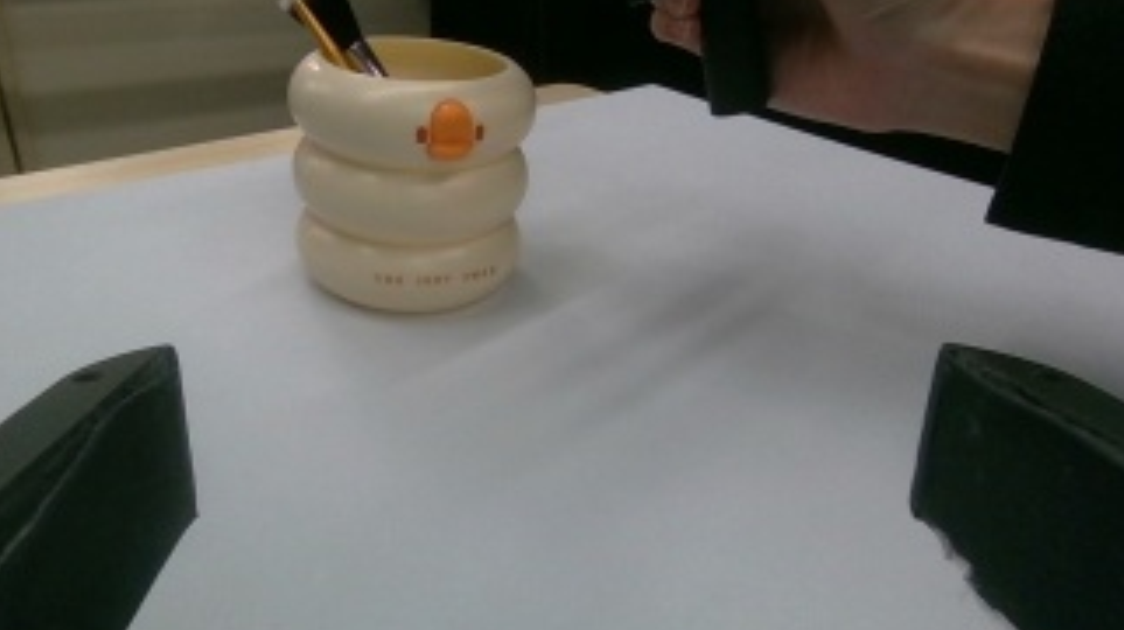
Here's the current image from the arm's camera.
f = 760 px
- width of the cream holder near (407, 159)? Answer in inches. Round it. Number only.
= 4
- the depth at the cream holder near (407, 159)? Answer in inches. Round it. Number only.
= 11
